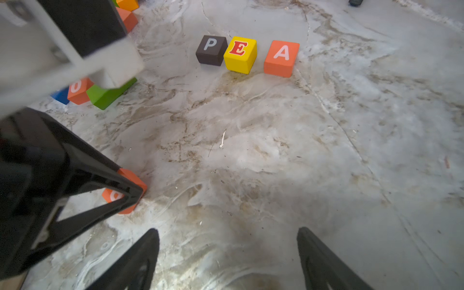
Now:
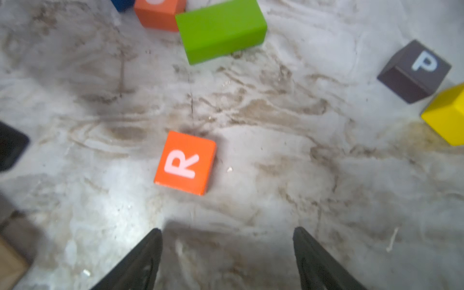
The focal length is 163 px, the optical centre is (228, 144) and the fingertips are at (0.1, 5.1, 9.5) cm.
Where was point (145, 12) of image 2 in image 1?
[74, 97]
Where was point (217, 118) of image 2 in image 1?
[120, 128]
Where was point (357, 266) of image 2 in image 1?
[205, 162]
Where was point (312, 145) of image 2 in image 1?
[171, 114]
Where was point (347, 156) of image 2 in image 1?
[190, 110]
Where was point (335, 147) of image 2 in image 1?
[183, 109]
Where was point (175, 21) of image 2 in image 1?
[86, 94]
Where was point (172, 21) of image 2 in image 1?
[86, 95]
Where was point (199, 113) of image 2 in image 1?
[110, 130]
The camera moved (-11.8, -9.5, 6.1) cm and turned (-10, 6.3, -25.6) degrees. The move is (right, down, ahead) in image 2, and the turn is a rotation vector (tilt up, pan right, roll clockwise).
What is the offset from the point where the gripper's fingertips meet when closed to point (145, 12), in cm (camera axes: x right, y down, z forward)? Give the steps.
Same point in image 1: (74, 97)
Lens distortion: small
Without the rotation = (74, 97) rotated by (10, -6.3, 25.6) degrees = (68, -28)
Shift in x = 68 − 145 = -77 px
Pixels from centre = 68 − 228 = -160 px
Depth = (focal length × move right − pixels from centre × move ahead) / shift = (163 × (-11.8) − (-160) × 6.1) / (-77) = (-1923.4 − (-976)) / (-77) = -947.4 / (-77) = 12.3 cm
Right of the camera ≈ -6.3 cm
Down from the camera ≈ -9.3 cm
Offset = (right, down, depth) − fingertips = (-6.3, -9.3, 12.3) − (0.1, 5.1, 9.5) = (-6.4, -14.4, 2.8) cm
Would closing now pinch that exact spot? no
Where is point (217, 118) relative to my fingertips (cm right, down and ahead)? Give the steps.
Same point in image 1: (120, 128)
Lens distortion: small
Without the rotation = (120, 128) rotated by (10, -6.3, 25.6) degrees = (112, 40)
Shift in x = 112 − 217 = -105 px
Pixels from centre = 112 − 228 = -116 px
Depth = (focal length × move right − pixels from centre × move ahead) / shift = (163 × (-11.8) − (-116) × 6.1) / (-105) = (-1923.4 − (-707.6)) / (-105) = -1215.8 / (-105) = 11.6 cm
Right of the camera = (x − centre x) × depth / focal length = (217 − 228) × 11.6 / 163 = -0.8 cm
Down from the camera = (y − centre y) × depth / focal length = (118 − 144) × 11.6 / 163 = -1.9 cm
Offset = (right, down, depth) − fingertips = (-0.8, -1.9, 11.6) − (0.1, 5.1, 9.5) = (-0.9, -7.0, 2.1) cm
Would closing now pinch that exact spot? no
